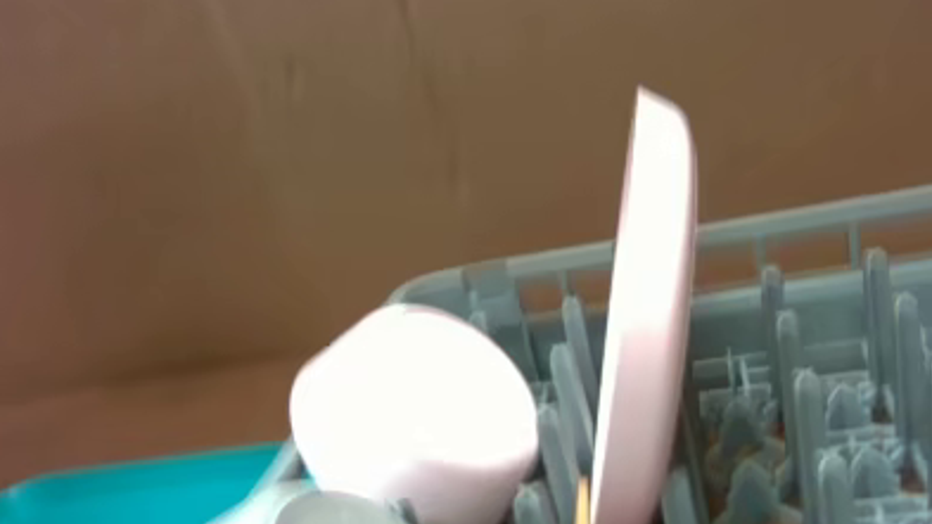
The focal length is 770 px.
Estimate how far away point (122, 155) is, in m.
0.632
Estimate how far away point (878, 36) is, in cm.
52.1
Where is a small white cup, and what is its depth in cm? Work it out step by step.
Pixel: (411, 409)
Opposite edges: (309, 362), (527, 473)
Apparent size = sqrt((527 - 309)^2 + (473 - 362)^2) = 245 px
True size ≈ 11.2 cm
Distance from the camera = focal length * true size / apparent size = 770 * 11.2 / 245 = 35.2 cm
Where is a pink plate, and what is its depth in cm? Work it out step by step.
Pixel: (655, 238)
Opposite edges: (607, 318), (685, 326)
Apparent size = sqrt((685 - 607)^2 + (326 - 318)^2) = 78 px
True size ≈ 2.4 cm
Distance from the camera = focal length * true size / apparent size = 770 * 2.4 / 78 = 23.7 cm
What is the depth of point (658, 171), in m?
0.248
